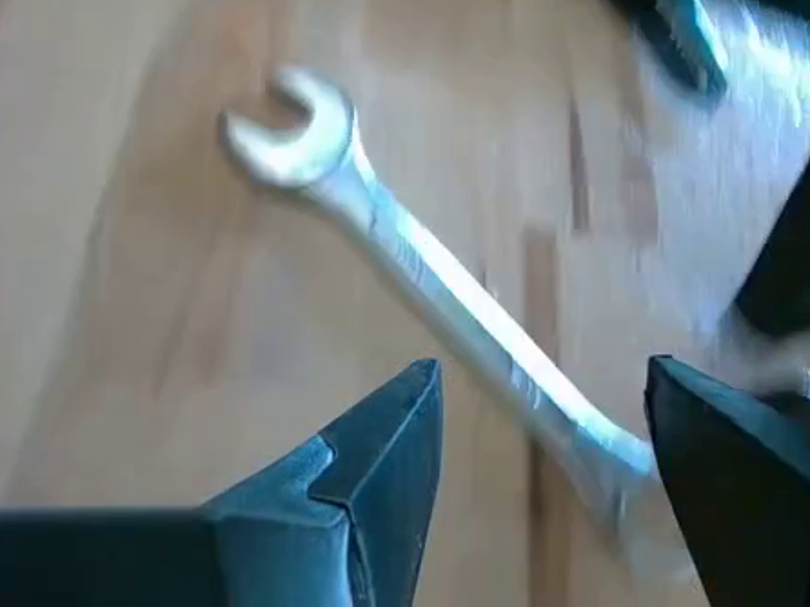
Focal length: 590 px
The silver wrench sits 76 mm from the gripper's fingertips.
